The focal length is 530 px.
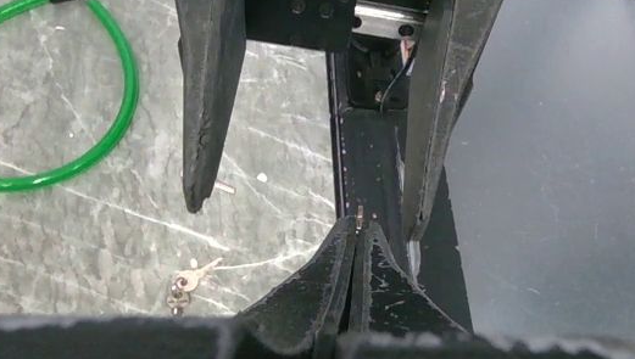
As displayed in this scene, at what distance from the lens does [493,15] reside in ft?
0.448

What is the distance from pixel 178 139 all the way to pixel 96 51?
0.431ft

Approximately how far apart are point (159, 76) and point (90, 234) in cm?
17.9

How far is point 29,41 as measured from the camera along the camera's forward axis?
0.563m

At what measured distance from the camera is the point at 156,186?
51.9 centimetres

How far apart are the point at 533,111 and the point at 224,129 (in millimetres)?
567

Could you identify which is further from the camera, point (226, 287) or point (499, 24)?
point (499, 24)

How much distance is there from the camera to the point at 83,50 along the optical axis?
1.866ft

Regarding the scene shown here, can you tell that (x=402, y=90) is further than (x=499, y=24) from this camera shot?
No

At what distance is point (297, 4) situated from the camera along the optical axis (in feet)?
0.603

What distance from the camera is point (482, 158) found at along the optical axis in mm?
590

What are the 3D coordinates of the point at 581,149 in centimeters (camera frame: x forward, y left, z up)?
(62.3, -33.2, 3.8)

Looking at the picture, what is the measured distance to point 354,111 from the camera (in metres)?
0.589

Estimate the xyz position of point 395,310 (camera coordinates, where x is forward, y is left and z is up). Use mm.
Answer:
(82, -12, -21)

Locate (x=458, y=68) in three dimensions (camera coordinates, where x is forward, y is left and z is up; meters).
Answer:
(0.139, -0.038, 0.030)

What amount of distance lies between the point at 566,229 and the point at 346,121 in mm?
277

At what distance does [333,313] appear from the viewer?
83 mm

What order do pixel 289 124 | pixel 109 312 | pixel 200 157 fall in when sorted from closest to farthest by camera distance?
pixel 200 157
pixel 109 312
pixel 289 124

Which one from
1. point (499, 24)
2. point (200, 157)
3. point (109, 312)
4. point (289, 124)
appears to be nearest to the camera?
point (200, 157)

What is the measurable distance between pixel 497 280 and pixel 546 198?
0.411 feet

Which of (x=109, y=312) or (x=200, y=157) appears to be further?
(x=109, y=312)

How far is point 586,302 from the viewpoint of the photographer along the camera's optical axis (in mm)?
533

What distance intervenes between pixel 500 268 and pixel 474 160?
0.420ft
